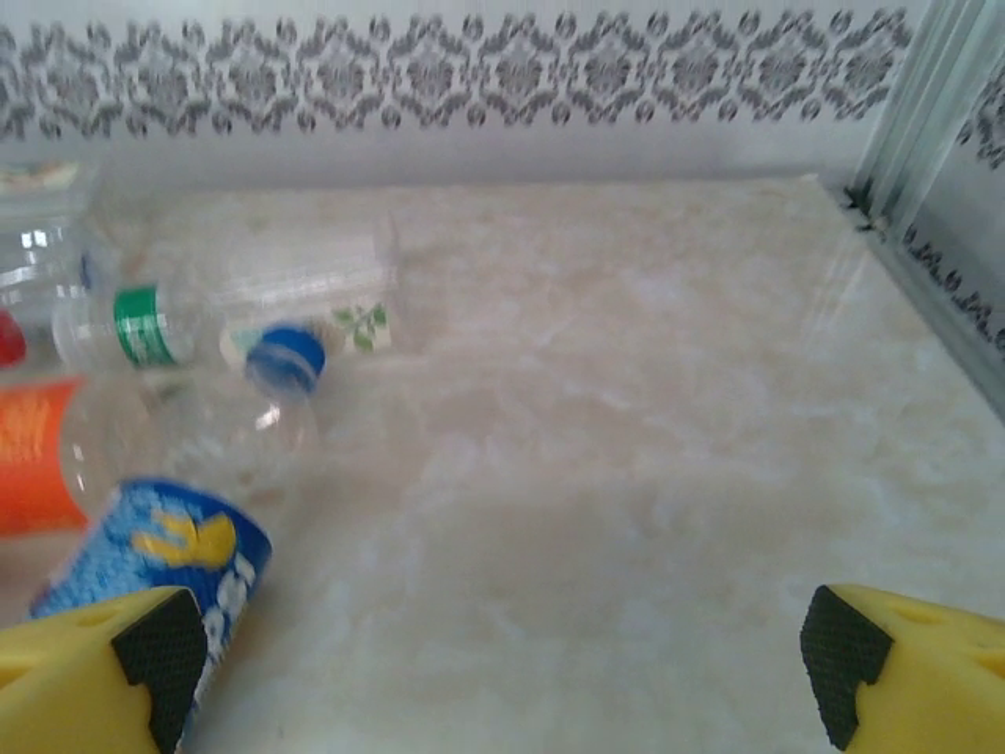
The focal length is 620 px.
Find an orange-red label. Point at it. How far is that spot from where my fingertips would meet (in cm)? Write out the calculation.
Where the fingertips would meet: at (507, 617), depth: about 9.3 cm
Orange-red label: at (36, 501), depth: about 21.1 cm
Ahead = object depth - fingertip depth = 21.1 - 9.3 = 11.8 cm
Right of the fingertips: about -16.2 cm
Down from the fingertips: about 0.6 cm
Distance = sqrt(ahead^2 + right^2 + down^2) = sqrt(11.8^2 + (-16.2)^2 + 0.6^2) = 20.1 cm
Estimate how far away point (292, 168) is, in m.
0.45
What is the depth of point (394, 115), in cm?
43.1
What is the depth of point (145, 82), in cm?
40.9
